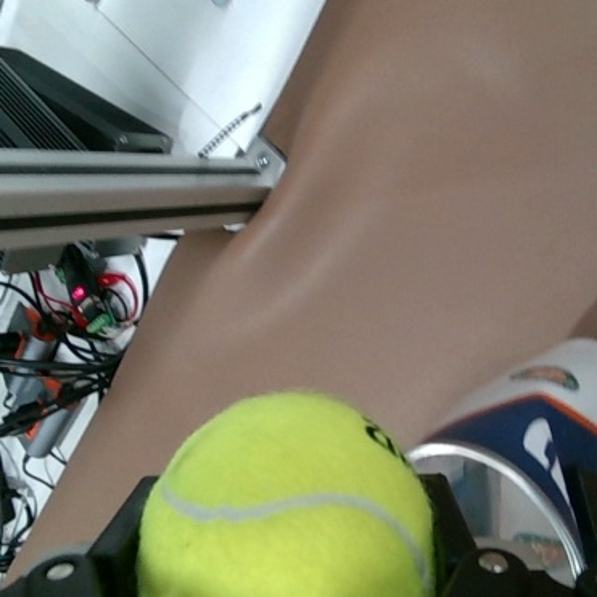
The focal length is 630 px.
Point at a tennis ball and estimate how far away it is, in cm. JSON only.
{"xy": [287, 531], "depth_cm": 11.0}
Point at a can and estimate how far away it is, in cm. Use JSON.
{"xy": [576, 406], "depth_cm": 23.5}
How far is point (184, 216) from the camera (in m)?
0.426
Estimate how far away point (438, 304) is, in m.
0.428
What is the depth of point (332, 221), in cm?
46.0
